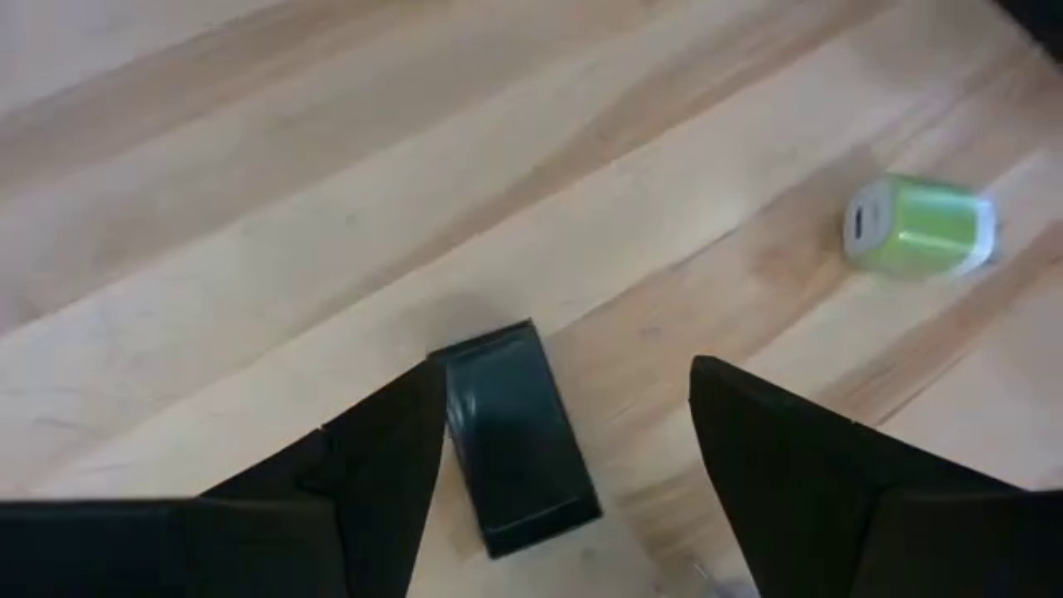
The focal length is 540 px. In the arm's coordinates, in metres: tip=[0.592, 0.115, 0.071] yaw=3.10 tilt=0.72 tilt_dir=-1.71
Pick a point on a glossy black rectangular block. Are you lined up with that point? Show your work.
Glossy black rectangular block: at (510, 436)
Where the gripper would land if lowered vertically: (548, 419)
Gap right in the image: about -0.011 m
Gap up in the image: about -0.004 m
Image right, in the arm's axes = (cos(yaw), sin(yaw)) = (cos(3.10), sin(3.10)) = (-0.999, 0.042)
Image up, in the arm's axes = (-sin(yaw), cos(yaw)) = (-0.042, -0.999)
Move = gap right * image right + gap up * image up = -0.011 * (-0.999, 0.042) + (-0.004) * (-0.042, -0.999) = (0.011, 0.004) m
New position = tip + move = (0.592, 0.115) + (0.011, 0.004) = (0.603, 0.119) m
Distance to move = sqrt(0.011^2 + 0.004^2) = 0.012 m
Lined up (within 0.02 m)? 0.012 < 0.02, so yes
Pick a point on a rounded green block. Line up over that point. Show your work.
Rounded green block: at (919, 225)
Where the gripper would land if lowered vertically: (548, 419)
Gap right in the image: about 0.126 m
Gap up in the image: about 0.065 m
Image right, in the arm's axes = (cos(yaw), sin(yaw)) = (cos(3.10), sin(3.10)) = (-0.999, 0.042)
Image up, in the arm's axes = (-sin(yaw), cos(yaw)) = (-0.042, -0.999)
Move = gap right * image right + gap up * image up = 0.126 * (-0.999, 0.042) + 0.065 * (-0.042, -0.999) = (-0.129, -0.060) m
New position = tip + move = (0.592, 0.115) + (-0.129, -0.060) = (0.463, 0.055) m
Distance to move = sqrt((-0.129)^2 + (-0.060)^2) = 0.142 m
Lined up before the move (within 0.02 m)? 0.142 >= 0.02, so no
